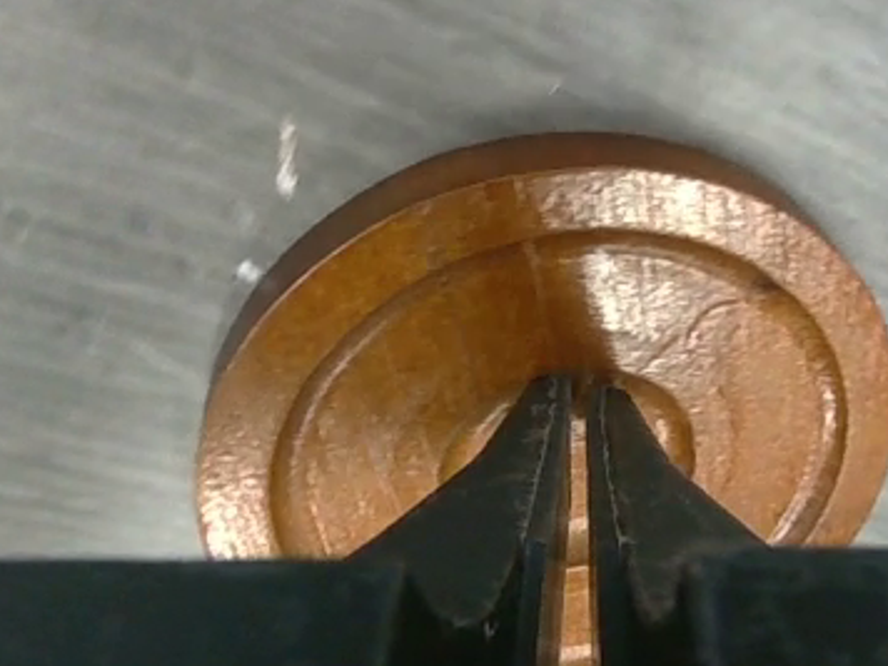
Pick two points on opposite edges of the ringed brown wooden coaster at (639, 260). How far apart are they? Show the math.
True size ≈ 9.7 cm
Edges: (222, 350), (886, 336)
Size in the image = √((886 - 222)² + (350 - 336)²) = 664 px
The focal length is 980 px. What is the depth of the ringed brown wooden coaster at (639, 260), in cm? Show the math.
Distance = focal length × true size / size in the image = 980 × 9.7 / 664 = 14.3 cm
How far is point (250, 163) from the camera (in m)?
0.126
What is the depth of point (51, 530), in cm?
14.9
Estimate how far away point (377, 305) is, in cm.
13.2
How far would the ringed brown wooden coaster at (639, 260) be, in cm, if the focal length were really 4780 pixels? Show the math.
Distance = focal length × true size / size in the image = 4780 × 9.7 / 664 = 69.8 cm
